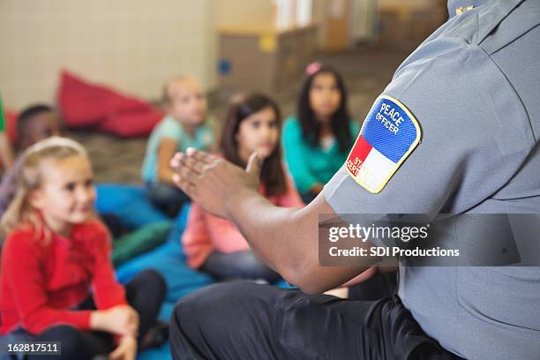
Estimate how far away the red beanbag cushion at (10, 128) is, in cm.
302.5
